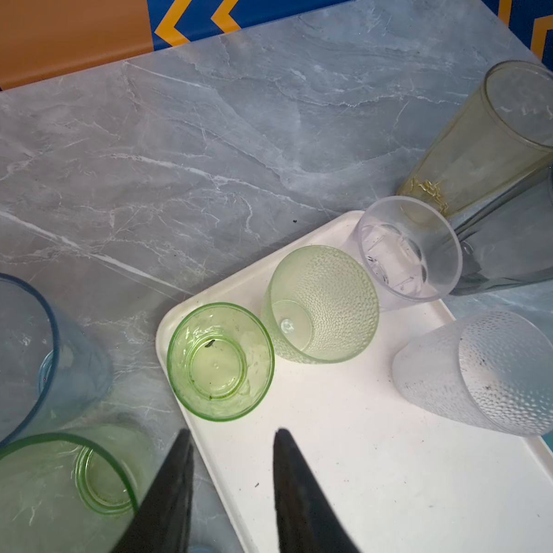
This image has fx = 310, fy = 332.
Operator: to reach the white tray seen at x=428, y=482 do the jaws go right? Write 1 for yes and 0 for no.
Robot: 1
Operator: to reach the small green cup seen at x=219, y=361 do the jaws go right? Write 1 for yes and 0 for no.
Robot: 0
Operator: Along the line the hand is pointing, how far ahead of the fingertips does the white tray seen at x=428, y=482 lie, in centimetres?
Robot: 10.1
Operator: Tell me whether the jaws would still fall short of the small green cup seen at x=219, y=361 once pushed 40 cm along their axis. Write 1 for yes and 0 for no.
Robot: 0
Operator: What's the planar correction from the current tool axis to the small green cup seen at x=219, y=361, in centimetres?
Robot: 1.1 to the left, then 10.8 down
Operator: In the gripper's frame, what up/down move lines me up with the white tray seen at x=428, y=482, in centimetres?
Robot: 18.8 down
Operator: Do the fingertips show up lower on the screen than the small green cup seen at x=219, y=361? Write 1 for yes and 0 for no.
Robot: 1
